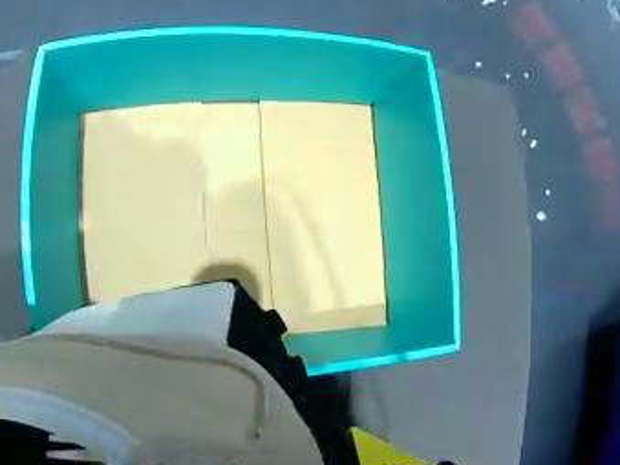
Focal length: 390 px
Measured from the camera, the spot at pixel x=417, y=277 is 39.7 cm away.
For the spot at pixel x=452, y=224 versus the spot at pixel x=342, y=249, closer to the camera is the spot at pixel x=452, y=224.
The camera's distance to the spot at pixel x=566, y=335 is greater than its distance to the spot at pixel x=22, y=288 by 26.7 cm.
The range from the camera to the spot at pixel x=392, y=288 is 45.0 cm.
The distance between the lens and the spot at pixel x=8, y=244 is 34.7 cm.
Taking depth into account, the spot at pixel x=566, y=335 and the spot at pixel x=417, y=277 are 46.5 cm apart.
